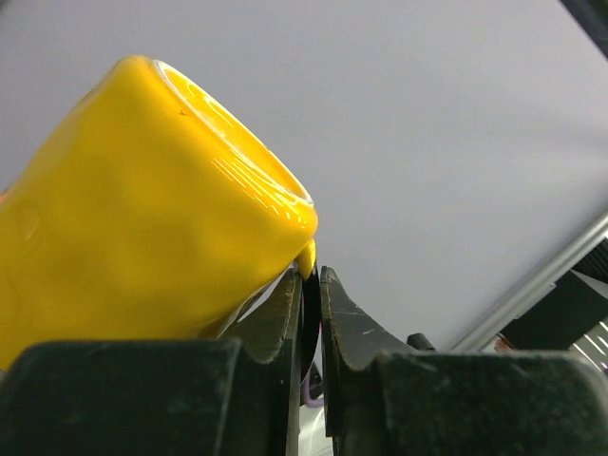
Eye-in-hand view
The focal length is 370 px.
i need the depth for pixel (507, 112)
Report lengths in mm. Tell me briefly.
About 657 mm from the camera.
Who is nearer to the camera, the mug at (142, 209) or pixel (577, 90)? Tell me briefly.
Closer: the mug at (142, 209)
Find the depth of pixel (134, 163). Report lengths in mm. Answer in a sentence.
I'd estimate 92 mm.
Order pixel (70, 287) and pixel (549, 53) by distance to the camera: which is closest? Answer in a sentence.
Pixel (70, 287) is the nearer one.
